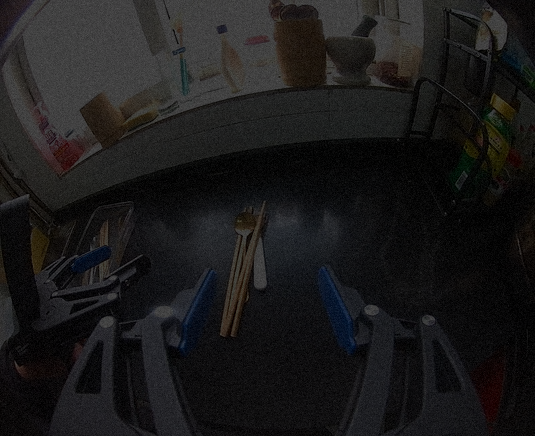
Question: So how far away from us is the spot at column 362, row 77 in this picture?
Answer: ~11.9 inches

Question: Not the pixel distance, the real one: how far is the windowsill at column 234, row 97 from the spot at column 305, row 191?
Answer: ~9.3 inches

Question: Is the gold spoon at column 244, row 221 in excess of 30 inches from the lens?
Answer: no

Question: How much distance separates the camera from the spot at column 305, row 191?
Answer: ~15.8 inches

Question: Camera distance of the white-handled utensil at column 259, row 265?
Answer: ~12.5 inches

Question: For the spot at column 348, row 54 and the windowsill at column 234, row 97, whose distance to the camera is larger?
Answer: the windowsill at column 234, row 97

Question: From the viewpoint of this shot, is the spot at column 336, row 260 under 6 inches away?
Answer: no

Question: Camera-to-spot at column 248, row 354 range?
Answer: ~9.8 inches

